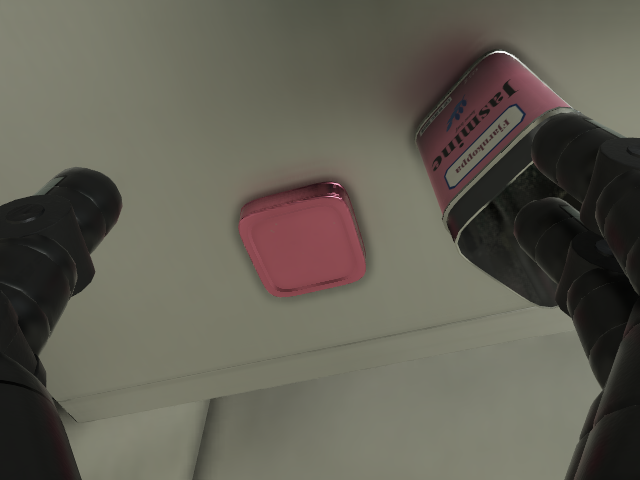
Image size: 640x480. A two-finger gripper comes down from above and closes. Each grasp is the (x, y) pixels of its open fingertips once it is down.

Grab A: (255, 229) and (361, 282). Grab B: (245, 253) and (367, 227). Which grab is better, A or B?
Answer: B

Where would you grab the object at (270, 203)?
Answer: [[245, 253], [367, 224]]

